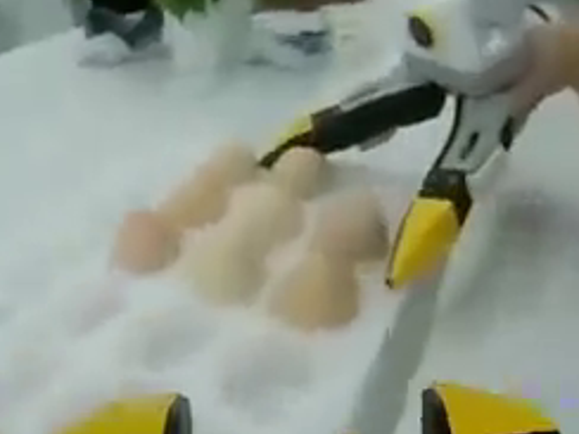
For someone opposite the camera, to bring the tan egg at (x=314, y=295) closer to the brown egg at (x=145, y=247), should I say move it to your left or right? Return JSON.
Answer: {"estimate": "right"}
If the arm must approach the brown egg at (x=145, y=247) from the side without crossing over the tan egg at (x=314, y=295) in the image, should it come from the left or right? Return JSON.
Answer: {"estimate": "left"}
